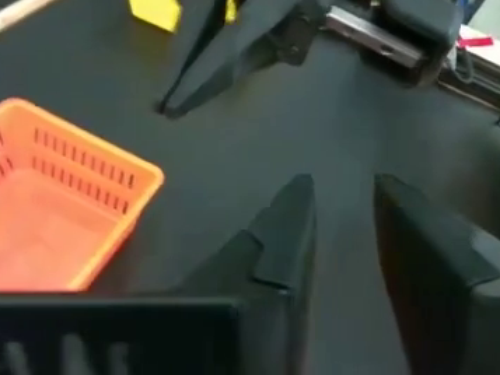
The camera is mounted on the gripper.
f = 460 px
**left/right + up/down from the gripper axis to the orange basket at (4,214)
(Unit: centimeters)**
left 20.6 / down 10.0

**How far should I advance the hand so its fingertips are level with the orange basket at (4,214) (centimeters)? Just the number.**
15.4

